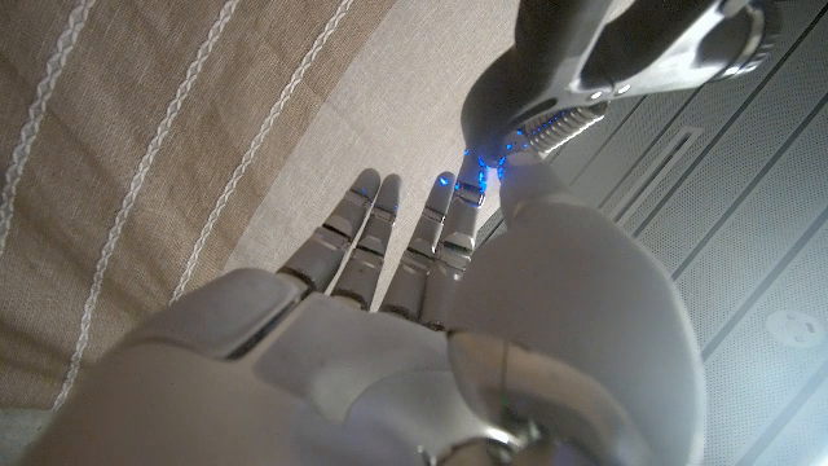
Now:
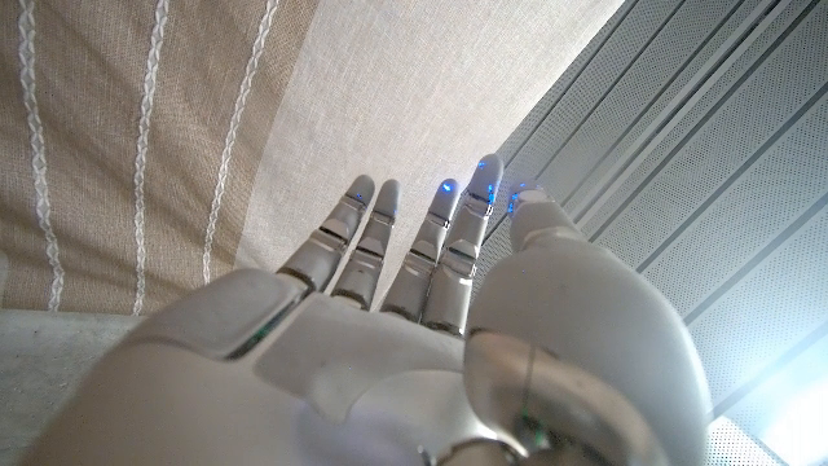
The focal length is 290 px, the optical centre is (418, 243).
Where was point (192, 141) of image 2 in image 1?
[166, 232]
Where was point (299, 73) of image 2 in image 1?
[282, 179]
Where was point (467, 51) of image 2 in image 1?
[435, 168]
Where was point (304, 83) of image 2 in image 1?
[286, 187]
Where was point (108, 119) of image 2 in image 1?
[85, 210]
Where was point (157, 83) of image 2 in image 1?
[144, 182]
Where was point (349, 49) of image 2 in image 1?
[331, 163]
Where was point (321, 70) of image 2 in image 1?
[303, 178]
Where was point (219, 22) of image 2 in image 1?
[215, 137]
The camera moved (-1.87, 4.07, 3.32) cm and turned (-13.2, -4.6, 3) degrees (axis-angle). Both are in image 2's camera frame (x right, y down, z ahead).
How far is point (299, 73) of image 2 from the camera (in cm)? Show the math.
In image 1: (282, 179)
Lens distortion: small, but non-square pixels can throw off triangulation
Depth ≈ 45.9 cm
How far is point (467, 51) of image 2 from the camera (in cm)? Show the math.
In image 1: (435, 168)
Lens distortion: small, but non-square pixels can throw off triangulation
Depth ≈ 54.9 cm
